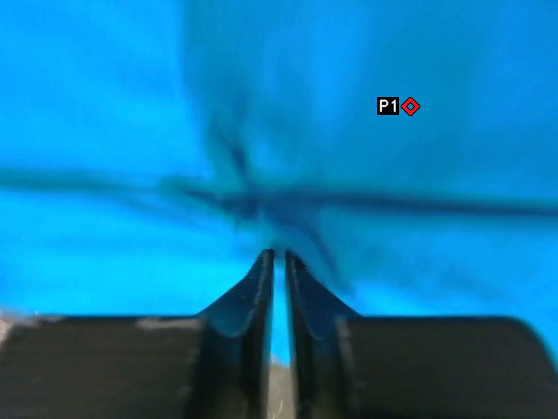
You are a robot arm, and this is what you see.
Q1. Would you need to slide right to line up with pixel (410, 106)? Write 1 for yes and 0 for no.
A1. 1

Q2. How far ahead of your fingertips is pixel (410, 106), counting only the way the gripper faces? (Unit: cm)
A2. ~1.2cm.

